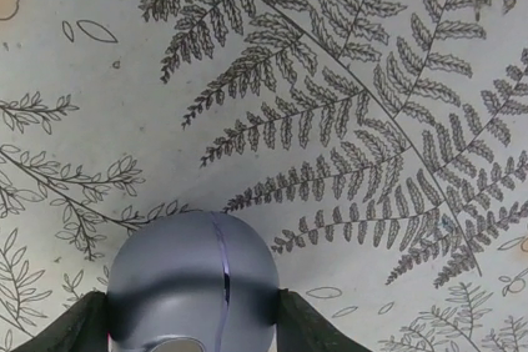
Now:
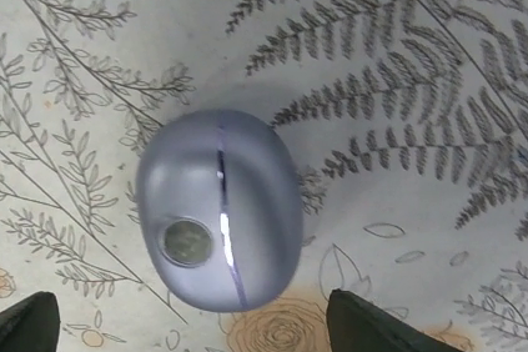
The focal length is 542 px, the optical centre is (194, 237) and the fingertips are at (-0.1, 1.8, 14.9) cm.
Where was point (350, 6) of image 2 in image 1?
[309, 101]
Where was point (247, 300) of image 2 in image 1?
out of view
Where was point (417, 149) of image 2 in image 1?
[359, 223]
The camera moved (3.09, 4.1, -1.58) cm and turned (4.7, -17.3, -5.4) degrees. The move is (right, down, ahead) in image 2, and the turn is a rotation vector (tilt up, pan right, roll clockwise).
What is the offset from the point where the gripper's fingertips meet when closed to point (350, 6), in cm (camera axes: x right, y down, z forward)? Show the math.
In image 1: (309, 101)
Lens distortion: small
Without the rotation = (309, 101) rotated by (-4.7, 17.3, 5.4) degrees = (506, 155)
Disparity in x = 506 − 350 = 156 px
Pixels from centre = 506 − 194 = 312 px
Depth = (focal length × move right − pixels from centre × move ahead) ÷ disparity = (542 × 3.09 − 312 × (-1.58)) ÷ 156 = (1674.78 − (-492.96)) ÷ 156 = 2167.74 ÷ 156 = 13.9 cm
Right of the camera = (x − centre x) × depth ÷ focal length = (350 − 194) × 13.9 ÷ 542 = 4.0 cm
Down from the camera = (y − centre y) × depth ÷ focal length = (6 − 237) × 13.9 ÷ 542 = -5.9 cm
Offset = (right, down, depth) − fingertips = (4.0, -5.9, 13.9) − (-0.1, 1.8, 14.9) = (4.1, -7.7, -1.0) cm
Between the fingers? no
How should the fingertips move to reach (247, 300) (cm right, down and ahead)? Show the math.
In image 1: out of view, so can't triangulate
Estimated depth ≈ 16.2 cm
Right of the camera = (x − centre x) × depth ÷ focal length = (247 − 194) × 16.2 ÷ 542 = 1.6 cm
Down from the camera = (y − centre y) × depth ÷ focal length = (300 − 237) × 16.2 ÷ 542 = 1.9 cm
Offset = (right, down, depth) − fingertips = (1.6, 1.9, 16.2) − (-0.1, 1.8, 14.9) = (1.7, 0.1, 1.3) cm
Between the fingers? maybe
